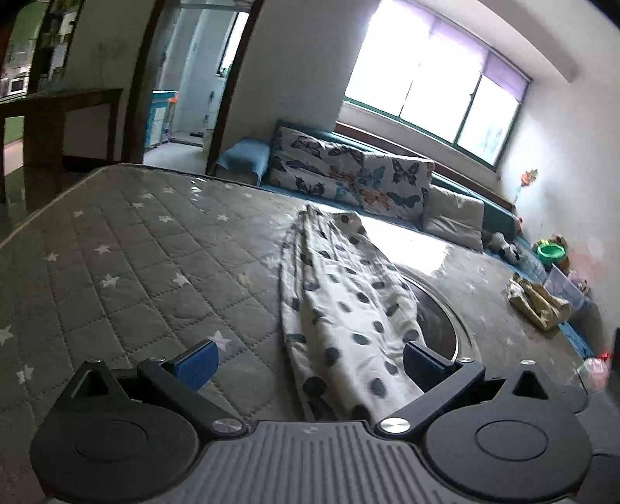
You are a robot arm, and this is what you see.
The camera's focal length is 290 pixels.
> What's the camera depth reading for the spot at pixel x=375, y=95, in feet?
7.9 ft
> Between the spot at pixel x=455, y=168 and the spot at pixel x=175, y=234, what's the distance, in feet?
10.0 ft
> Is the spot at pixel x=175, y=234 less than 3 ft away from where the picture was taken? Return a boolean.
true
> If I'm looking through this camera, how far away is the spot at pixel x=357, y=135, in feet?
6.9 ft
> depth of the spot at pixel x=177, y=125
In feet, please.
11.8 ft
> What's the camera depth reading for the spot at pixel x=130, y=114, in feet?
5.6 ft
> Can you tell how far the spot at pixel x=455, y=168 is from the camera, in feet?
8.7 ft
